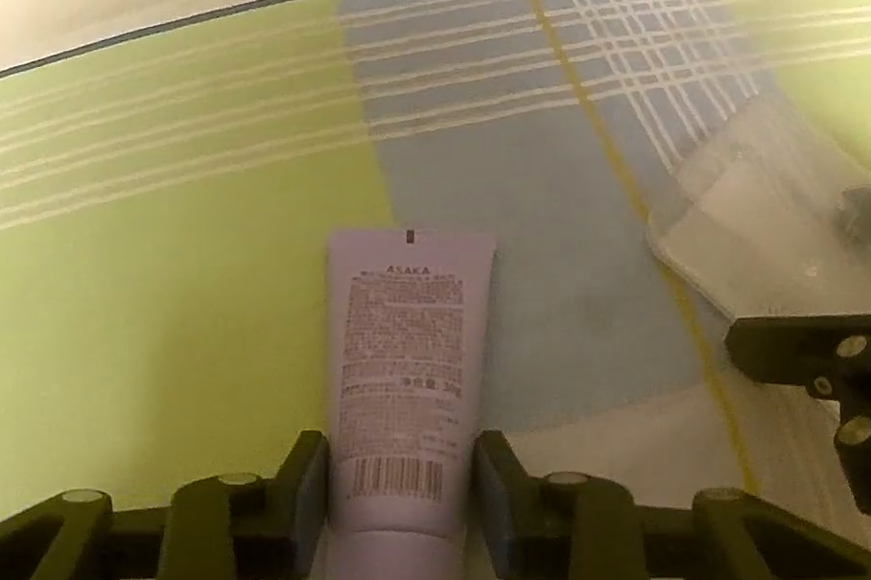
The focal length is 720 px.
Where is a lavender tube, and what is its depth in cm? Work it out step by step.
Position in the image: (409, 358)
Endpoints: (330, 434), (473, 437)
Apparent span = √((473 - 330)² + (437 - 434)²) = 143 px
Physical span ≈ 3.0 cm
Distance from the camera = focal length × physical span / apparent span = 720 × 3.0 / 143 = 15.1 cm
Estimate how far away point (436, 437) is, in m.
0.14
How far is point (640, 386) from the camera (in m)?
0.18
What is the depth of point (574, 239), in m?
0.20
